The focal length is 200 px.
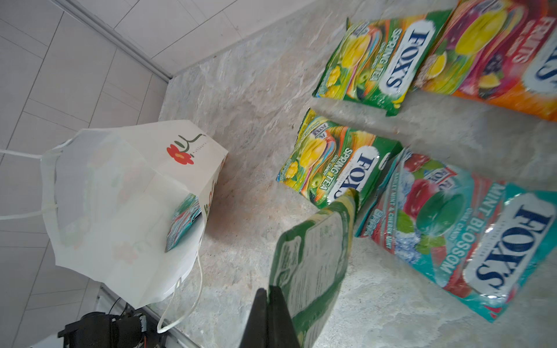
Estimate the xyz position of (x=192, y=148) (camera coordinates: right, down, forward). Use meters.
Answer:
(-0.127, -0.061, 0.327)

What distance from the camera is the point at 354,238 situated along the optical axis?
286 mm

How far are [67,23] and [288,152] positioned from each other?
775 mm

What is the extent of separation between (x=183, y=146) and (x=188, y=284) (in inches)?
12.21

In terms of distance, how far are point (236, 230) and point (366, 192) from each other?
0.848 feet

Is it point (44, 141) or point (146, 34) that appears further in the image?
point (146, 34)

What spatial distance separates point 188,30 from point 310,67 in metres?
0.441

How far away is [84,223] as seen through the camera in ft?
0.887

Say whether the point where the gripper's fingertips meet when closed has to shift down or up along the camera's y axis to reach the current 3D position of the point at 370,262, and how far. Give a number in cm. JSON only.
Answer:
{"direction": "down", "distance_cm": 4.6}

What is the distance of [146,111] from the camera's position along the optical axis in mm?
770

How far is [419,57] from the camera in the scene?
0.262m

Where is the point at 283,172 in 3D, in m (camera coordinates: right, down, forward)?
(0.026, -0.024, 0.350)

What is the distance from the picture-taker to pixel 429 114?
0.888 ft

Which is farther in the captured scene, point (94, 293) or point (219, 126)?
point (94, 293)

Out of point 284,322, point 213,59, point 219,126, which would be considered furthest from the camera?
point 213,59

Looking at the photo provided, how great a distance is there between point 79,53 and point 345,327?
3.142 ft

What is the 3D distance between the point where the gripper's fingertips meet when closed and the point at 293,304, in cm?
2.2

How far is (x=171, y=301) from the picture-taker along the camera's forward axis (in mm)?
463

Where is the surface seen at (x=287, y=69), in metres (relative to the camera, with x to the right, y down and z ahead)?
(0.042, -0.248, 0.437)

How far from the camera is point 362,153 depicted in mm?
283

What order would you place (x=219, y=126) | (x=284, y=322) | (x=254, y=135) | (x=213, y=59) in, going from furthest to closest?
(x=213, y=59) > (x=219, y=126) > (x=254, y=135) > (x=284, y=322)

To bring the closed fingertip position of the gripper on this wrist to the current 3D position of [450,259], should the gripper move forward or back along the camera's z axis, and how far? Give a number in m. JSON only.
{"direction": "forward", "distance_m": 0.112}

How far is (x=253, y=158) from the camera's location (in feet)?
1.417

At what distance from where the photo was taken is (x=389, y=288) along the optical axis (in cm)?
25.0

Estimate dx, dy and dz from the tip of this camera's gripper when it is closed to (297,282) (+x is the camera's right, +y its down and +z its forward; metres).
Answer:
(0.017, -0.001, 0.014)

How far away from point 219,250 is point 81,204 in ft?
0.792

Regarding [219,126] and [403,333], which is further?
[219,126]
